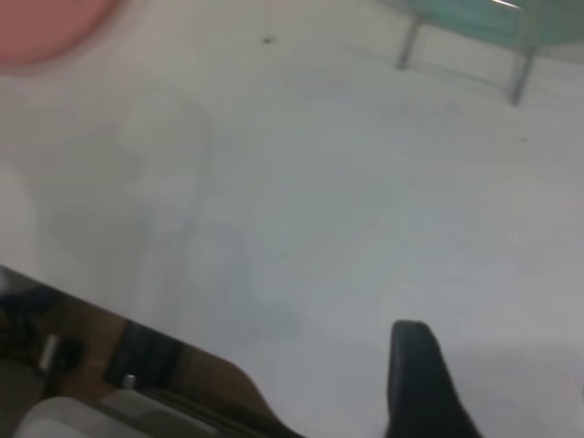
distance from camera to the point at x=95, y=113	47.0 cm
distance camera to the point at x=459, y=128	40.4 cm
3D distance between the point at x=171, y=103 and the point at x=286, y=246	15.7 cm
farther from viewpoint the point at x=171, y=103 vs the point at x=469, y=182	The point at x=171, y=103
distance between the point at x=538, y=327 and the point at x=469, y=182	10.6 cm
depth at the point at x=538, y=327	36.3 cm
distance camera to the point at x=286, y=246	41.0 cm
